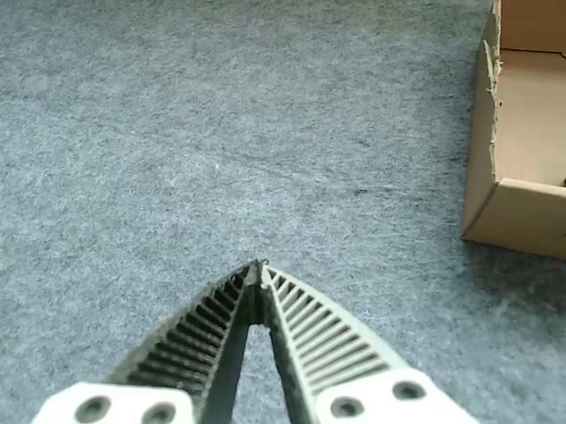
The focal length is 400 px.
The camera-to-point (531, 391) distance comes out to 16.5 cm.
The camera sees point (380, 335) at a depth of 18.4 cm.
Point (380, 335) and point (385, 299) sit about 1.8 cm from each other.
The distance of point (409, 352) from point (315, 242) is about 7.0 cm.
